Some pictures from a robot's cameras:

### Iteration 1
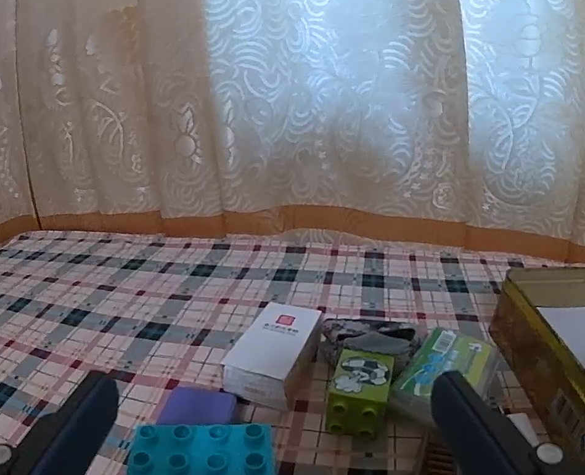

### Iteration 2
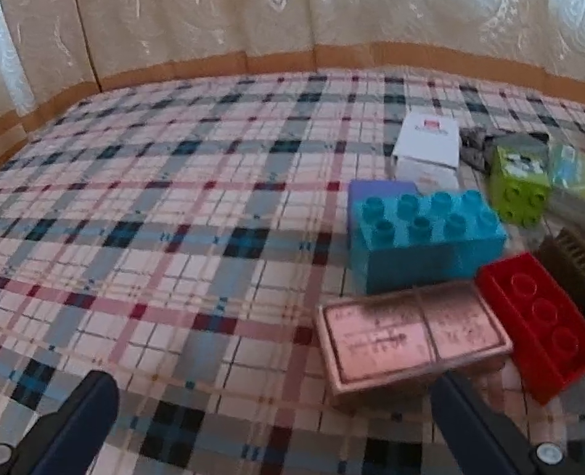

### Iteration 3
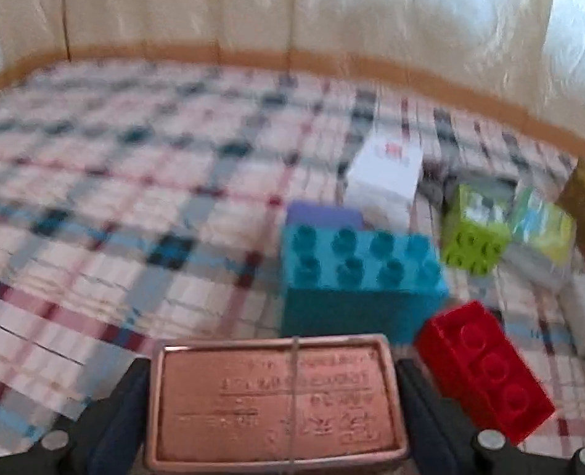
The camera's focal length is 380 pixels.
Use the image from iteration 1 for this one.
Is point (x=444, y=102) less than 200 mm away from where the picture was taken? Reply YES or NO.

NO


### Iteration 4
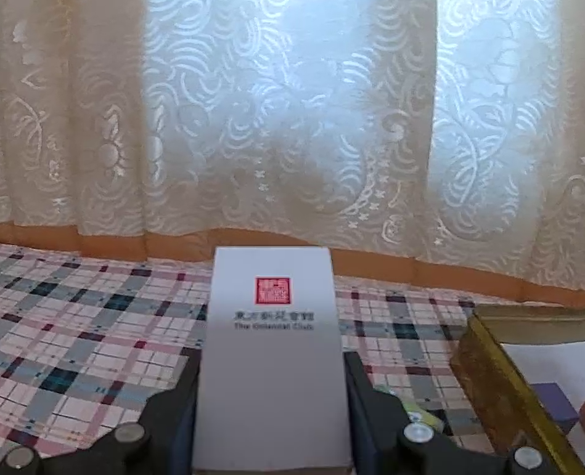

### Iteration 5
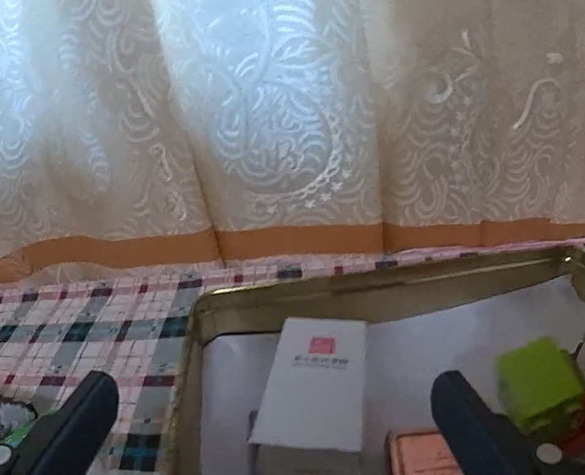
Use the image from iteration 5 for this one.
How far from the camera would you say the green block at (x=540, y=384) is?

Depth: 125 mm.

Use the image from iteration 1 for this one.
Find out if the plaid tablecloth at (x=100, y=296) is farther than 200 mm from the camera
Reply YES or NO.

YES

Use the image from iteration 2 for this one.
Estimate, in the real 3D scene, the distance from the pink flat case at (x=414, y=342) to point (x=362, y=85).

The distance is about 315 mm.

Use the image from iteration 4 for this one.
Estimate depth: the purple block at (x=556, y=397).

That's 198 mm.

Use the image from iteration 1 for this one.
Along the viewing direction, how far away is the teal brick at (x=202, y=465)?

I'd estimate 129 mm.

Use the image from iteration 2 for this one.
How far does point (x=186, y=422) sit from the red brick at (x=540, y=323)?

About 145 mm apart.

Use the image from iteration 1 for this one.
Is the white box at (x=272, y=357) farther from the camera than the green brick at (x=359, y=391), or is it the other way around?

Farther: the white box

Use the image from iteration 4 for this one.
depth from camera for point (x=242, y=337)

104 mm, roughly.

